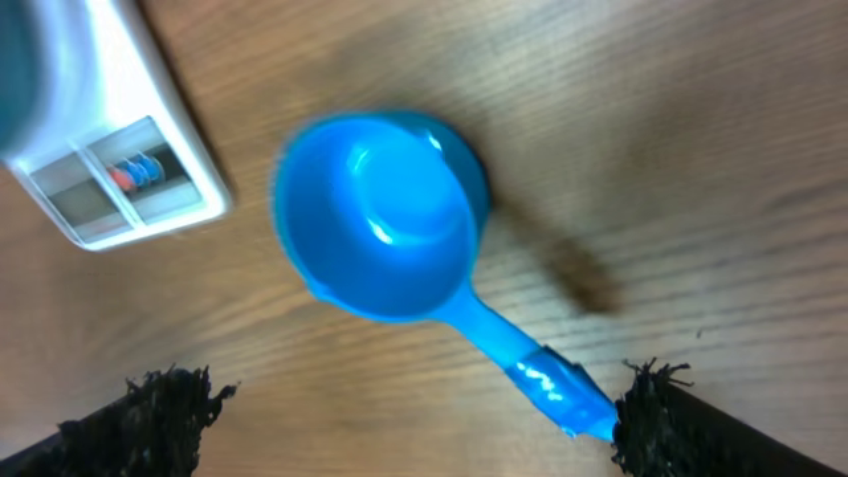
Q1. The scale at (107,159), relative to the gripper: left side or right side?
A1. left

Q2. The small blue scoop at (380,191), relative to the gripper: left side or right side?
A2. left

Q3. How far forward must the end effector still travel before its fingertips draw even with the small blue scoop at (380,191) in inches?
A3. 4.6 in

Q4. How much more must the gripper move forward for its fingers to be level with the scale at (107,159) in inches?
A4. 7.0 in

